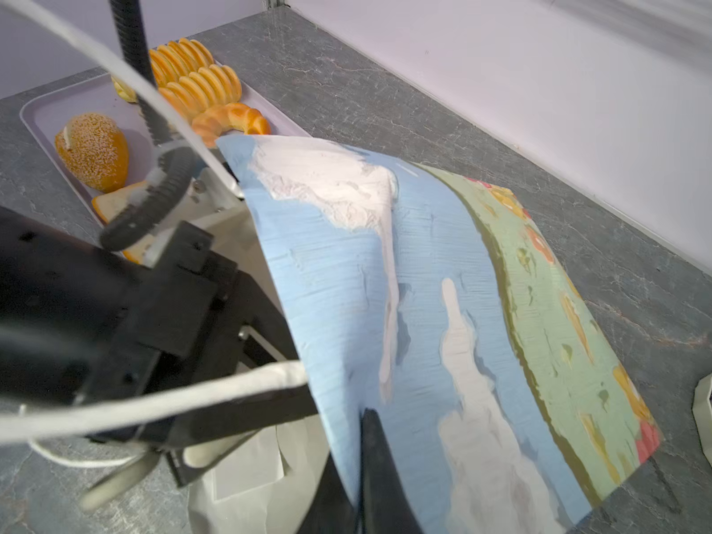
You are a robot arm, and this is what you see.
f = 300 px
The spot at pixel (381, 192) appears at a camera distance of 13.9 centimeters.
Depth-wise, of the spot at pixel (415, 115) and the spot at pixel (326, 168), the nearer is the spot at pixel (326, 168).
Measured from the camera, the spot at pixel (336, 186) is 12.5 centimeters away.
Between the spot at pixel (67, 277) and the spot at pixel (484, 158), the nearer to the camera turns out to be the spot at pixel (67, 277).
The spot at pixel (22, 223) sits 10.1 centimeters from the camera.
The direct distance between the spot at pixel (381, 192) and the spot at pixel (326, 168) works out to 2.7 centimeters.
